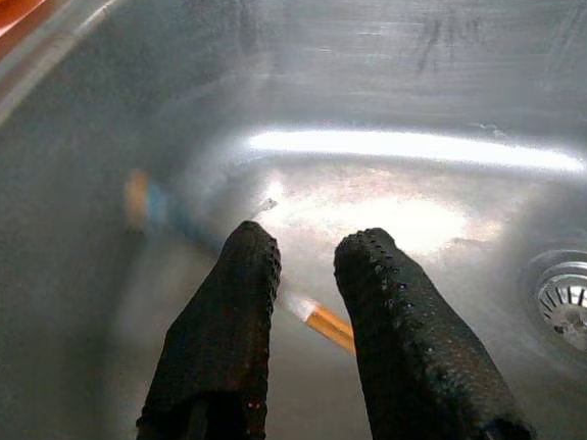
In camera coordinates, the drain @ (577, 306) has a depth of 32.8 cm.
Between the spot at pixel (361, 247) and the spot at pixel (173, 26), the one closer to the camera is the spot at pixel (361, 247).
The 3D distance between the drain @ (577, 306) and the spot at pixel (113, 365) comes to 34.9 cm.
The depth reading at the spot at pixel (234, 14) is 31.8 cm.
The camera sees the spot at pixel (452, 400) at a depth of 5.6 cm.
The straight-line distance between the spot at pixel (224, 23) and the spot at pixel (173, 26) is 4.3 cm.
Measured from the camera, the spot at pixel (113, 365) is 26.7 cm away.
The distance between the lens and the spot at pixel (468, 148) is 39.9 cm.
